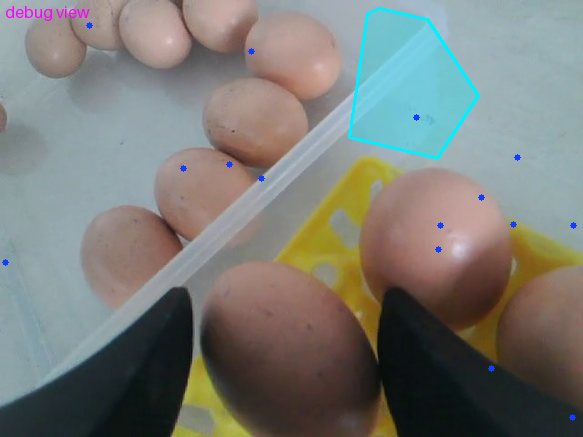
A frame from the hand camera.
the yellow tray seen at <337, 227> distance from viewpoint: 17.4 cm
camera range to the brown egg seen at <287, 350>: 9.7 cm
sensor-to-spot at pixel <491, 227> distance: 11.9 cm
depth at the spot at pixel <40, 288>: 26.7 cm
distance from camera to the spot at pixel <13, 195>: 32.3 cm
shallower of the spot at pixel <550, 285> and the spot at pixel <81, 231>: the spot at pixel <550, 285>
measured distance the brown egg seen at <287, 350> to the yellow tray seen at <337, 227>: 8.2 cm
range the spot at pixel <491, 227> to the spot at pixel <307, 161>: 6.6 cm
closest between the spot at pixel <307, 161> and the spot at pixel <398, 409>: the spot at pixel <398, 409>
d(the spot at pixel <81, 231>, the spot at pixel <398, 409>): 23.2 cm
